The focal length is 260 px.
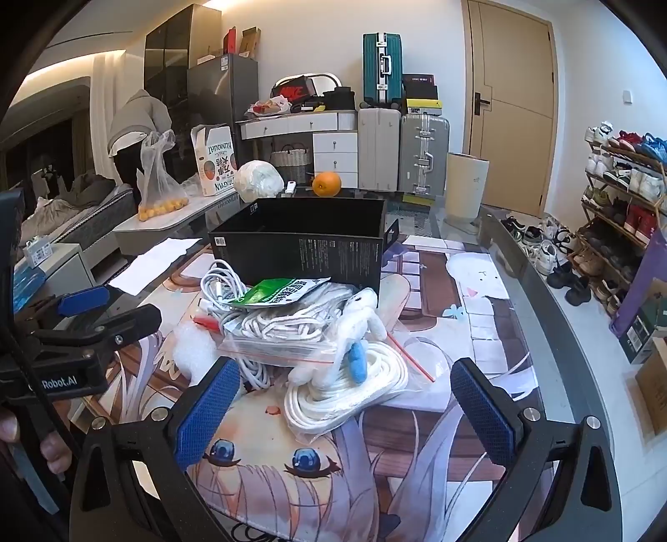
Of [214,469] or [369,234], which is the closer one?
[214,469]

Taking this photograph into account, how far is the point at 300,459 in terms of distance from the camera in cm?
13.2

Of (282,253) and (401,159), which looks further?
(401,159)

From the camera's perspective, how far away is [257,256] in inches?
9.46

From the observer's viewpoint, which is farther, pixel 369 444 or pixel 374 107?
pixel 374 107

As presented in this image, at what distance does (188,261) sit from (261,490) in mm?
341

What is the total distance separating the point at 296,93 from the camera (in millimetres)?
1671

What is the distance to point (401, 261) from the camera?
325mm

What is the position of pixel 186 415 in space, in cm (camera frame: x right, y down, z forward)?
(-5.0, 4.0, 6.2)

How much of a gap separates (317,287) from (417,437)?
144mm

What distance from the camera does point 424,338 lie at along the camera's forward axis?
21.7 cm

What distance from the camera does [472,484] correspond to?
0.358ft

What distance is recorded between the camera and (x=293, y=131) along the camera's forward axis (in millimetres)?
1671

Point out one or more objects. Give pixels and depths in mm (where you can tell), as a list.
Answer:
- green packet (279, 294): 186 mm
- clear bag (344, 395)
- bench (541, 333): 212 mm
- small white plush toy (354, 329): 161 mm
- black box (299, 246): 226 mm

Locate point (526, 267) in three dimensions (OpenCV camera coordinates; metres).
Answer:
(0.277, -0.032, 0.321)

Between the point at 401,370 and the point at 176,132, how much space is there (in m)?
2.919

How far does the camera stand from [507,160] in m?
1.773

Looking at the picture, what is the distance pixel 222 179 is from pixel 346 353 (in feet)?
3.968
